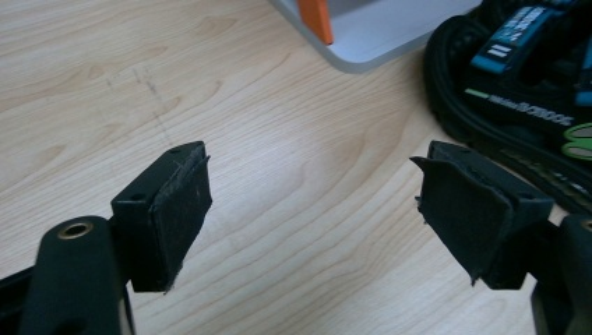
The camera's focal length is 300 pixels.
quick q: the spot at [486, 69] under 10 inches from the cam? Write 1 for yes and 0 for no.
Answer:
1
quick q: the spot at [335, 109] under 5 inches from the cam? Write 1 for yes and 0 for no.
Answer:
0
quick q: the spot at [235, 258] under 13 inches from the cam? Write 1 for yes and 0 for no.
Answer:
1
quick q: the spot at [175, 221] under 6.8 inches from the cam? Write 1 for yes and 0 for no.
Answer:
1
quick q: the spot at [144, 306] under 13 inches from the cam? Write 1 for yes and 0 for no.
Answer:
1
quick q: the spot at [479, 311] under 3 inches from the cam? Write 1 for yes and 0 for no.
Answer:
0
